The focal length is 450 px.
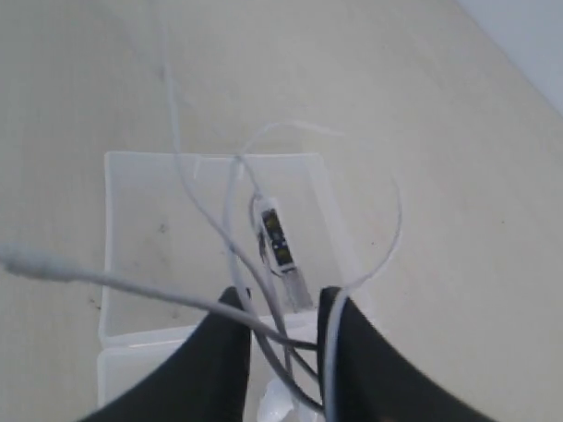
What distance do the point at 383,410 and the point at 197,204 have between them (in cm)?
17.7

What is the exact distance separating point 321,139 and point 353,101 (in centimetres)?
5.3

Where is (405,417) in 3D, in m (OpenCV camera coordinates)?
(0.017, 0.029, 0.065)

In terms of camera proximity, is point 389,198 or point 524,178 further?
point 524,178

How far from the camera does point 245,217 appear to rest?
0.23 meters

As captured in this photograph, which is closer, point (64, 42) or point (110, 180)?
point (110, 180)

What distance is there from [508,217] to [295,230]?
13.8 cm

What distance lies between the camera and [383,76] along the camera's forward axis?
1.136 ft

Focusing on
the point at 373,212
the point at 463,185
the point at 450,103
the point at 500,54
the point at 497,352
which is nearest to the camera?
the point at 497,352

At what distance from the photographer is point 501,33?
0.40 m

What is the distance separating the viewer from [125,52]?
29.7 centimetres

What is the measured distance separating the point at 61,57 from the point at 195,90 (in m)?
0.08

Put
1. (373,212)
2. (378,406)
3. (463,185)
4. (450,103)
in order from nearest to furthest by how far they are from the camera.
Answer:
(378,406) < (373,212) < (463,185) < (450,103)

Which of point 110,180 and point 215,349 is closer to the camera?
point 215,349

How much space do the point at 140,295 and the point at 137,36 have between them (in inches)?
7.74

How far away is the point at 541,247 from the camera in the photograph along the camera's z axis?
0.27 m

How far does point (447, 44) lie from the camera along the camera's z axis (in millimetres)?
400

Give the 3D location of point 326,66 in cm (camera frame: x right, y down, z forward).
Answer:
(3.4, -10.8, 33.7)

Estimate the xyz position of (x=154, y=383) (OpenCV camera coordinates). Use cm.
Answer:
(-2.0, 2.8, 7.5)

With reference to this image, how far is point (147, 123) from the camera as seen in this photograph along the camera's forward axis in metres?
0.26

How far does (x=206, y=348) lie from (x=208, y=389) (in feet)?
0.04

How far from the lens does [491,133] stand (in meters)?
0.33

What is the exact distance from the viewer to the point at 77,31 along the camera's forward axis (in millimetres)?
299
